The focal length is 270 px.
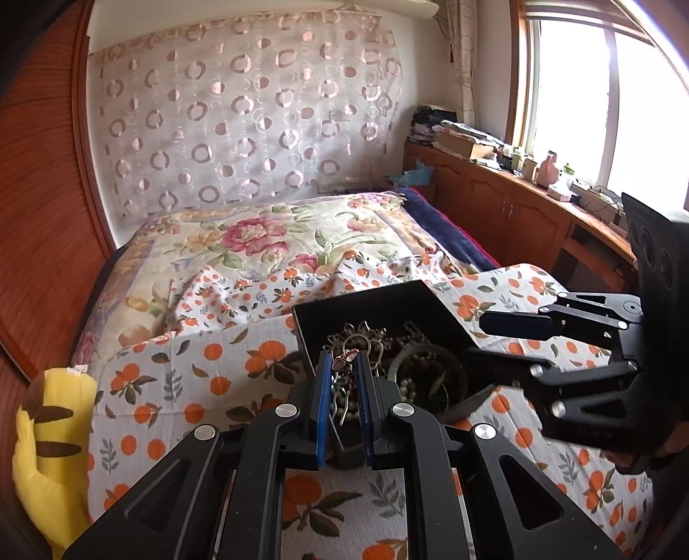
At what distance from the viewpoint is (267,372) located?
232mm

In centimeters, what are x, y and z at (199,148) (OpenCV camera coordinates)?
(-101.4, -101.0, 145.1)

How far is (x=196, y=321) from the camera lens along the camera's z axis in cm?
57.9

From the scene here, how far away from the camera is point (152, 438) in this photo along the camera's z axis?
0.163 m

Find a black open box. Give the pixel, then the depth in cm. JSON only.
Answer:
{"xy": [388, 302], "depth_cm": 24.8}

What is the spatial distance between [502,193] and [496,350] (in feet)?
4.562

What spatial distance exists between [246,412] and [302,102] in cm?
196.7

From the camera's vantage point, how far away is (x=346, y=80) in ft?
4.833

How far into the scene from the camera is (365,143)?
1835 millimetres

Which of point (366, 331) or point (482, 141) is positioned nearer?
point (366, 331)

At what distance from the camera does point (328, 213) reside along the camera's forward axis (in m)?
1.150

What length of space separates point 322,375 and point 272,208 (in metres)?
1.207

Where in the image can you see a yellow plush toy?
(48, 440)

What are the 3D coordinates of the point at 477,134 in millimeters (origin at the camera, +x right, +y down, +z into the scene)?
(862, -1023, 1326)

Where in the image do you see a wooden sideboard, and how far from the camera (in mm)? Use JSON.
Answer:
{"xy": [517, 207], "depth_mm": 1175}

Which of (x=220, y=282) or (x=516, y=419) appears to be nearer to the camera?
(x=516, y=419)

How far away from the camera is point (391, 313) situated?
25.4 centimetres

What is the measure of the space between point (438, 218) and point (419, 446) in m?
1.230

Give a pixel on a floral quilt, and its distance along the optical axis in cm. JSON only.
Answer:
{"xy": [257, 246], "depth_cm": 93.4}

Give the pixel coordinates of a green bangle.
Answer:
(435, 351)

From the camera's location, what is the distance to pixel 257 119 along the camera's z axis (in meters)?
1.484

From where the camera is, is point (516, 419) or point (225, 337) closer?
point (516, 419)
